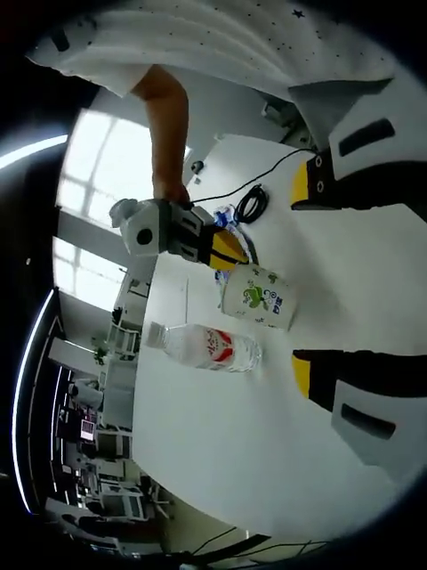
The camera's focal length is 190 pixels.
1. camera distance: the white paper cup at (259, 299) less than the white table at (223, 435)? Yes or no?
Yes.
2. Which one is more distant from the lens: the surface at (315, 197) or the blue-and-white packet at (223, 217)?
The blue-and-white packet at (223, 217).
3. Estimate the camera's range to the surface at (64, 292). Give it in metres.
Approximately 3.73 m.
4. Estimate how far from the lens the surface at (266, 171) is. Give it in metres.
Approximately 0.46 m.
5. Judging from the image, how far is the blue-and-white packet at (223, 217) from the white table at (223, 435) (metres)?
Approximately 0.57 m.
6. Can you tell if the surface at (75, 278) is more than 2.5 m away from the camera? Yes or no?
Yes.
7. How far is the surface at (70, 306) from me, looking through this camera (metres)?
Approximately 4.11 m.
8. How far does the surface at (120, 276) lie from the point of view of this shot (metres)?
Approximately 3.53 m.
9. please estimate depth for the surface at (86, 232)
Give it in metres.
Approximately 2.67 m.
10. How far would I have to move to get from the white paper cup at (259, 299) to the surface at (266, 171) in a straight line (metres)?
Approximately 0.44 m.
